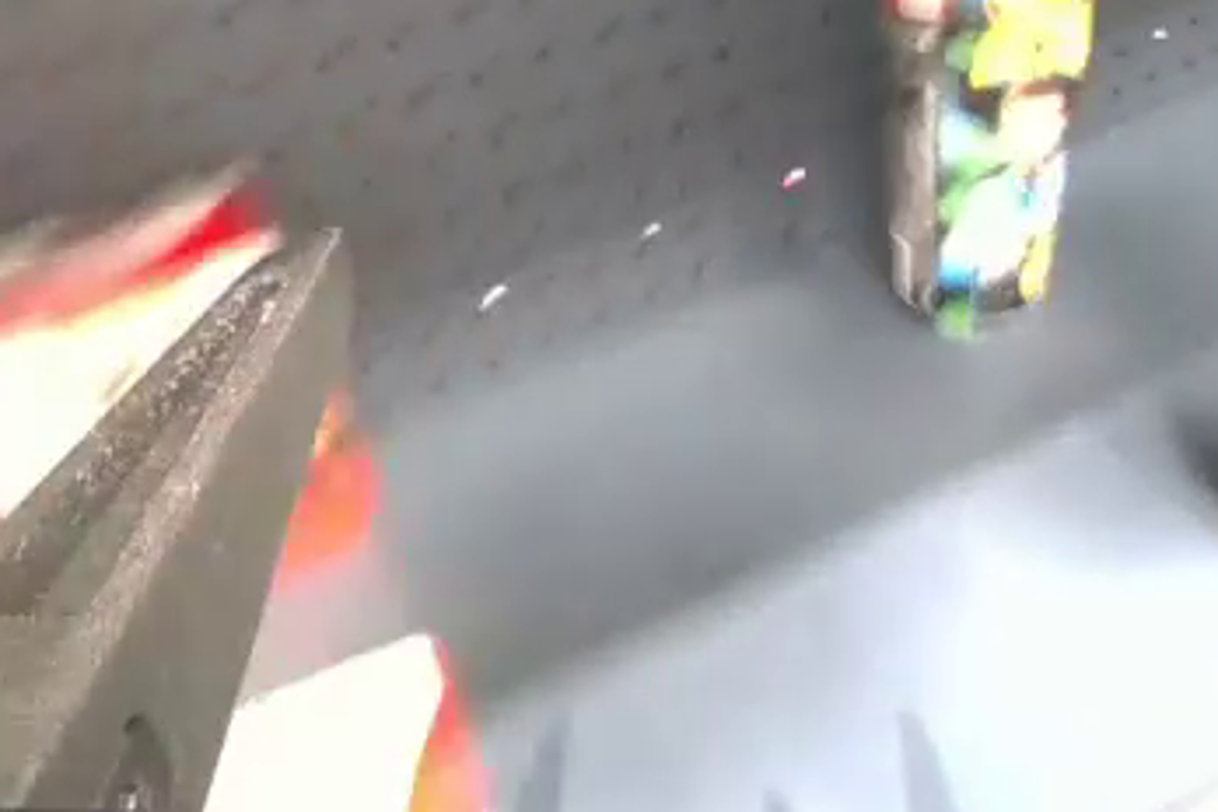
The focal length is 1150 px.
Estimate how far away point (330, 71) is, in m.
0.394
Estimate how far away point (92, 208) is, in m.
0.385
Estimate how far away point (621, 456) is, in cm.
46.3
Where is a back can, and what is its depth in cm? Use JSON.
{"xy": [995, 54], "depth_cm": 41.2}
